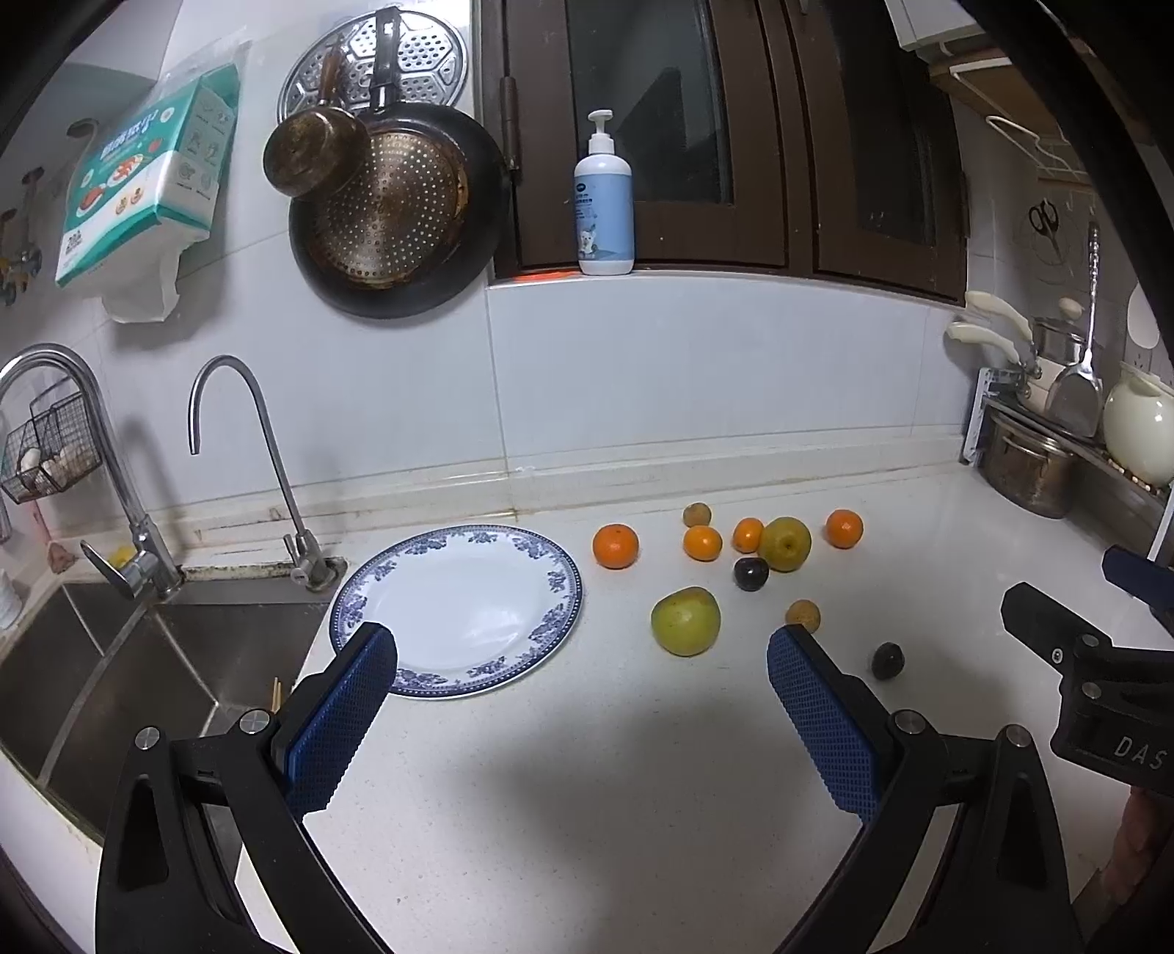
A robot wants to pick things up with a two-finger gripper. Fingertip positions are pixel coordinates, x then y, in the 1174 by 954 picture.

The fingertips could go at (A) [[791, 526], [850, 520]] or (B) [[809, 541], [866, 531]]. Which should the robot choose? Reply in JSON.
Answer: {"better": "B", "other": "misses"}

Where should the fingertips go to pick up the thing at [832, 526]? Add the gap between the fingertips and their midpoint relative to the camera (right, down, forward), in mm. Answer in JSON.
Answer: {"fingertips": [[815, 531], [868, 541]], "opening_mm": 58, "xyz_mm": [261, 38, 398]}

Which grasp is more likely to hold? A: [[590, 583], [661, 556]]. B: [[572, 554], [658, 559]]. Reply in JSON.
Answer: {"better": "B", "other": "slips"}

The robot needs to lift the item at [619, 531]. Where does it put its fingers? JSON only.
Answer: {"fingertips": [[584, 564], [643, 547]]}

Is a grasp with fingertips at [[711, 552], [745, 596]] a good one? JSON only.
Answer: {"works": false, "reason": "blocked"}

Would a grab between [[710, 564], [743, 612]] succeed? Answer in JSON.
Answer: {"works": false, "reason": "misses"}

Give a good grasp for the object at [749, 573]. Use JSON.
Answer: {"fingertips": [[721, 564], [776, 599]]}

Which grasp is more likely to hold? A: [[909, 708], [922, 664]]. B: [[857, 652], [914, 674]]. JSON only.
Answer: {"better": "B", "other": "misses"}

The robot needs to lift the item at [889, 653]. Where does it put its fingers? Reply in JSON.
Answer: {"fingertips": [[880, 638], [883, 702]]}

